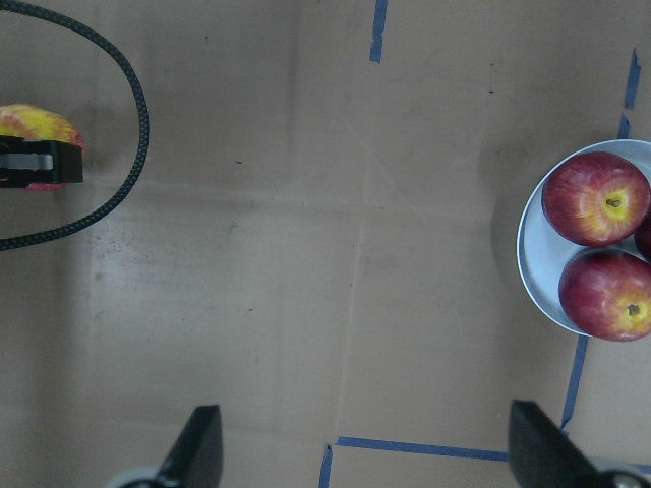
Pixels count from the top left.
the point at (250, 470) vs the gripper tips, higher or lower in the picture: lower
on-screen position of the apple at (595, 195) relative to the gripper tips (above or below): above
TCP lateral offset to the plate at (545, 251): right 7.7 inches
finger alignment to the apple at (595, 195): right 7.9 inches, then up 3.0 inches
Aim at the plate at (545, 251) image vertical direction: up
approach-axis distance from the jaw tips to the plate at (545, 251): 11.4 inches
